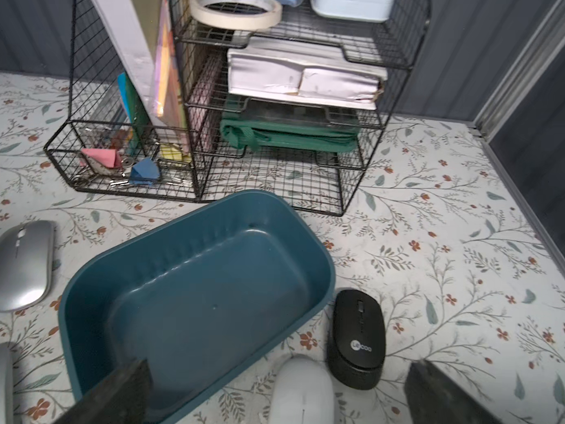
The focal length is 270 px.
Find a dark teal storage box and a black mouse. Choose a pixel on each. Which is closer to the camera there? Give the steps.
Dark teal storage box: pixel (198, 300), depth ≈ 32.4 cm
Black mouse: pixel (357, 337), depth ≈ 29.1 cm
Comparison: 29.1 < 32.4
Answer: black mouse
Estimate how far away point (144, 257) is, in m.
0.306
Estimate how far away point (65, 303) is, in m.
0.239
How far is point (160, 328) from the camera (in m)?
0.300
